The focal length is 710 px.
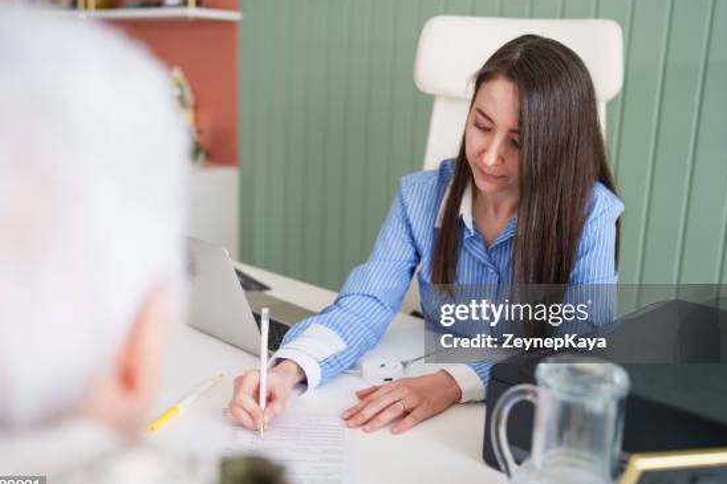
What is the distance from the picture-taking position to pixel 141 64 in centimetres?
36

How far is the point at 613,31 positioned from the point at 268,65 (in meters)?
1.52

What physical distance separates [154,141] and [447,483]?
630mm

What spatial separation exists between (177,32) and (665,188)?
80.9 inches

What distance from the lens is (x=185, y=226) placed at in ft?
1.28

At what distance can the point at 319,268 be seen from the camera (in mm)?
2802

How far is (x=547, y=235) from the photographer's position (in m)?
1.31

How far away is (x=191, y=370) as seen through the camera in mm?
1142

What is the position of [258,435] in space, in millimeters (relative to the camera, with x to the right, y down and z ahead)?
(-142, 260, 952)

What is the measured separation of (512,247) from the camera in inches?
53.5

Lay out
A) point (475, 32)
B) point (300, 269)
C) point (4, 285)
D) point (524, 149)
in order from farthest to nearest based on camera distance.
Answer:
point (300, 269) → point (475, 32) → point (524, 149) → point (4, 285)

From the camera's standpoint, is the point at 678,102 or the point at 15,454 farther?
the point at 678,102

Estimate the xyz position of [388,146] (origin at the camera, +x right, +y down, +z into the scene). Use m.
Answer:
(0.09, -0.34, 2.50)

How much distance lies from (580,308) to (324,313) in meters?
0.46

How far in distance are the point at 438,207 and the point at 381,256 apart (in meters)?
0.16

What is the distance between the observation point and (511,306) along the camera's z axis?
1386 mm

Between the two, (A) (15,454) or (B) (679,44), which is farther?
(B) (679,44)

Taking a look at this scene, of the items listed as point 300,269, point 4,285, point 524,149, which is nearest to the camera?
point 4,285

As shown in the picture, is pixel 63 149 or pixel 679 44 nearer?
pixel 63 149

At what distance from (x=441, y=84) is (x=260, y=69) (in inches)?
49.3

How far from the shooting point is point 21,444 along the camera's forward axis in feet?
1.10

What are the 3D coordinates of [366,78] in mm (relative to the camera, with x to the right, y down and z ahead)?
(12, -577, 2498)

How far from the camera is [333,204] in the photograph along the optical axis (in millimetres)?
2710
